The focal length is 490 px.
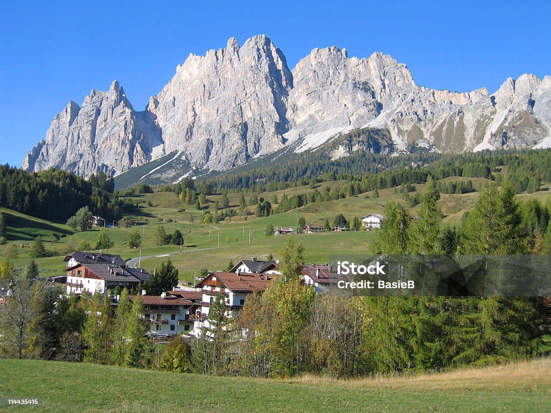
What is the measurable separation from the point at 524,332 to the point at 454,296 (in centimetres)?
478

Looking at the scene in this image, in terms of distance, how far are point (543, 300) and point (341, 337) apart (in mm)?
15761

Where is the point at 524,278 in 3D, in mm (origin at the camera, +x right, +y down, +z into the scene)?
(16000, 4653, 31734)

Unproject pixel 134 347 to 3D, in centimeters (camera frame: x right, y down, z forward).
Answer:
(-1431, 1425, 5000)

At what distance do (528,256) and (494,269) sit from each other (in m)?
2.55

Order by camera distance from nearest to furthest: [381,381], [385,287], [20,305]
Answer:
[381,381]
[385,287]
[20,305]

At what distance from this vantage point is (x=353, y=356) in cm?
4088

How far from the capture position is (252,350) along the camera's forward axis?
136 feet

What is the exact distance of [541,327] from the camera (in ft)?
139

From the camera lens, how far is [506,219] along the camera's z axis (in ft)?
108

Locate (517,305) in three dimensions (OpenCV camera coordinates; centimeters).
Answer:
(1551, 637, 3166)

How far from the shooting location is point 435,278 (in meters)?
34.7

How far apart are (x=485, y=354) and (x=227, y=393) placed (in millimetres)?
18931

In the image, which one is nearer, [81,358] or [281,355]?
[281,355]

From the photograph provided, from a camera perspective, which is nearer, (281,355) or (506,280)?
(506,280)

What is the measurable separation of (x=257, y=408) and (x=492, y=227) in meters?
21.1

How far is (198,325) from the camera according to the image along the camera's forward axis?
67.3 m

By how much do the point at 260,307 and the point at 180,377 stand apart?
17254 millimetres

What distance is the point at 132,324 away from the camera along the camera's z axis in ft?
170

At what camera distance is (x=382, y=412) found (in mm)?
19797

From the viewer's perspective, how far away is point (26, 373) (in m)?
26.9

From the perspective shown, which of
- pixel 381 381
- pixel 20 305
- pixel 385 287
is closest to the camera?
pixel 381 381

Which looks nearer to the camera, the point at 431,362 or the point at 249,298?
the point at 431,362
